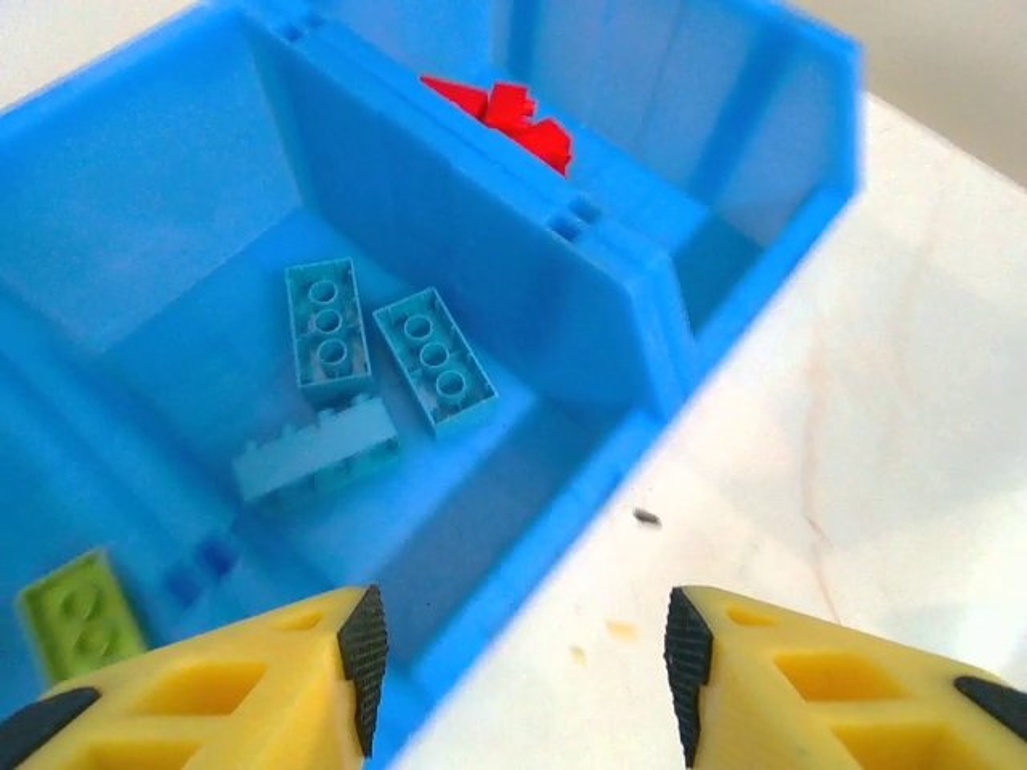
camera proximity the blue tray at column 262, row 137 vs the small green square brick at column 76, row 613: the small green square brick
